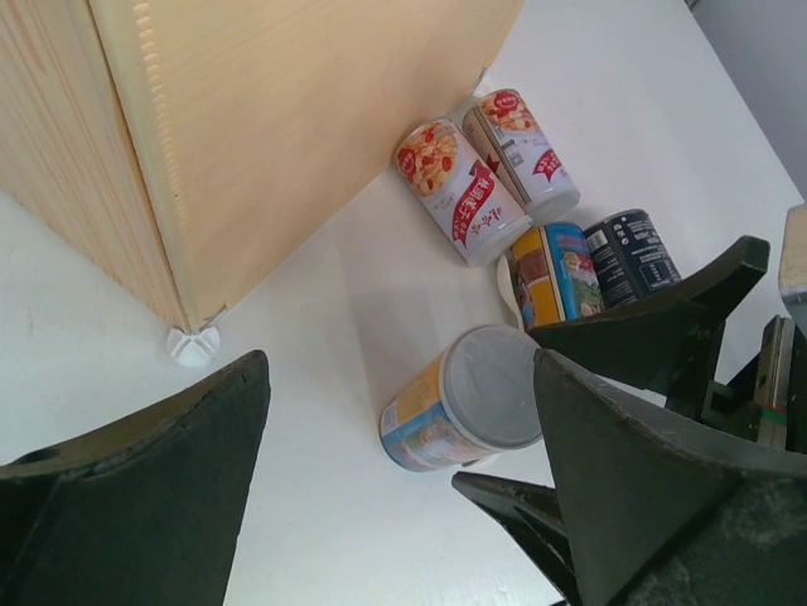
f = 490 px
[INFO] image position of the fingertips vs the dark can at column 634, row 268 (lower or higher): lower
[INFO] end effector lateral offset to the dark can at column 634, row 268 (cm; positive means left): -20
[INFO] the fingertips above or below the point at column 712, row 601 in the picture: above
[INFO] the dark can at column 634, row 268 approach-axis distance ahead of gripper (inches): 8
